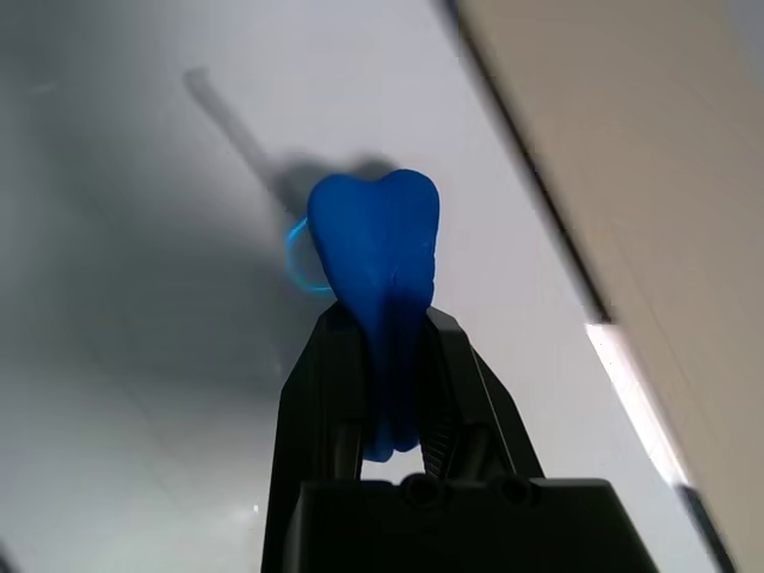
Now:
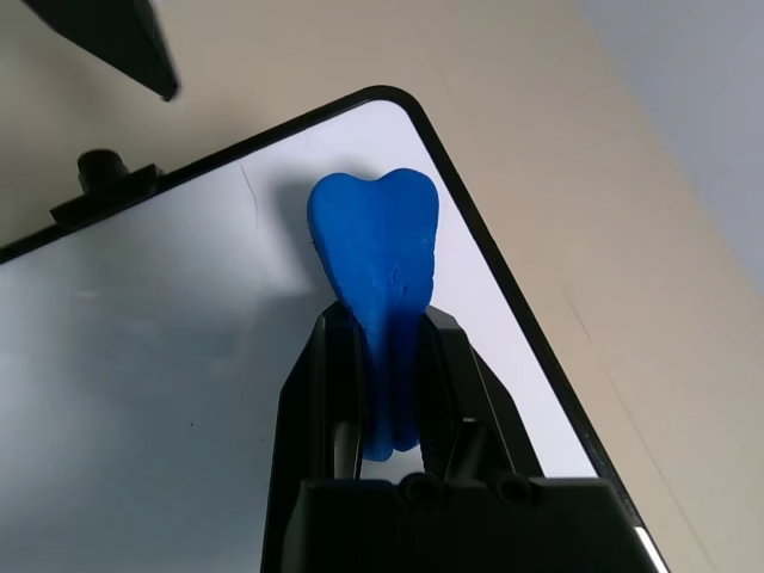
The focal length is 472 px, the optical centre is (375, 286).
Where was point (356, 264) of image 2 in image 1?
moved
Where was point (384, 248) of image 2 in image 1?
moved
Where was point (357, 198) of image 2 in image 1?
moved
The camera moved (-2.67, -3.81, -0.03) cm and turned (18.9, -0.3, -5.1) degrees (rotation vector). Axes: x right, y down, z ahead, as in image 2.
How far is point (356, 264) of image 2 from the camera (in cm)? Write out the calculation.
In image 1: it moved, so can't triangulate
Estimated depth ≈ 12.2 cm
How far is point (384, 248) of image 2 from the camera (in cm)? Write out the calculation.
In image 1: it moved, so can't triangulate
Estimated depth ≈ 12.5 cm
